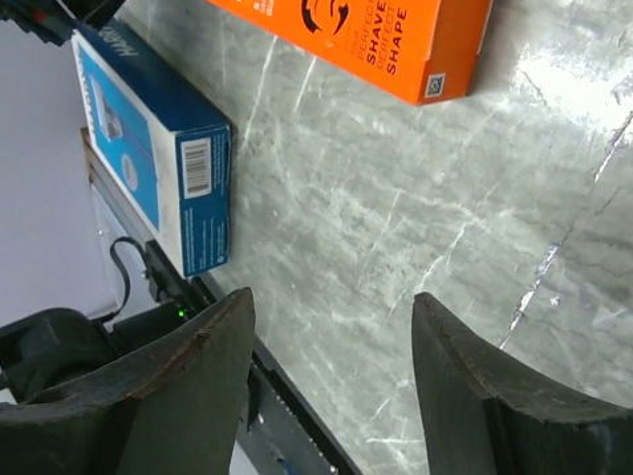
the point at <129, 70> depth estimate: 35 centimeters
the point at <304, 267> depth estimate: 29 centimeters
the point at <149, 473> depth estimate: 8 centimeters
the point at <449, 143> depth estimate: 18 centimeters
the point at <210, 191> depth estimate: 33 centimeters
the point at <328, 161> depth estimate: 24 centimeters
